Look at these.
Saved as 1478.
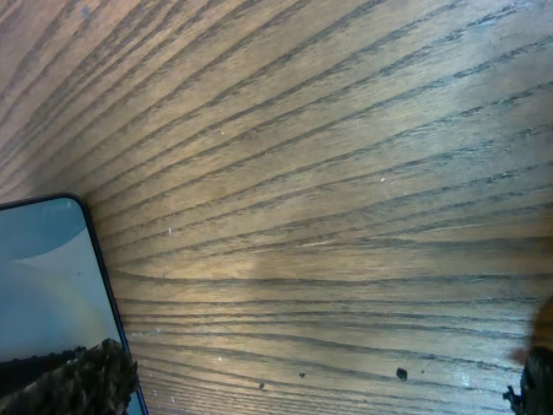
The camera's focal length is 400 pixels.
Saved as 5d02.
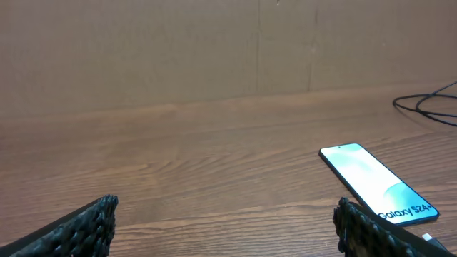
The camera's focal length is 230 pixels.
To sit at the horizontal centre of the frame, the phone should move left.
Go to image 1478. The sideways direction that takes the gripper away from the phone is right.
